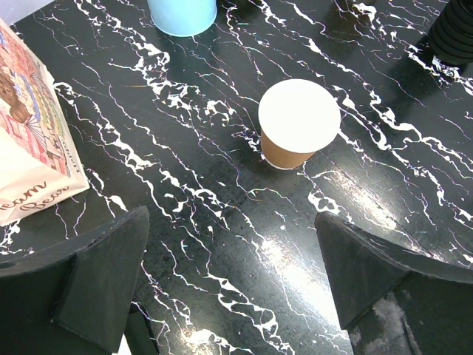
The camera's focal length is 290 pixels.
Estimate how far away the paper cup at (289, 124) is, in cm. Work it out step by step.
Physical span: about 8.5 cm
Edge pixels: (261, 127), (340, 119)
Apparent span = sqrt((340 - 261)^2 + (127 - 119)^2) = 79 px
Depth = focal length * physical span / apparent span = 290 * 8.5 / 79 = 31.2 cm
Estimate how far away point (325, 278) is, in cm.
34.6
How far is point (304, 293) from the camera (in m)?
0.340
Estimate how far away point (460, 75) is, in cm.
44.4
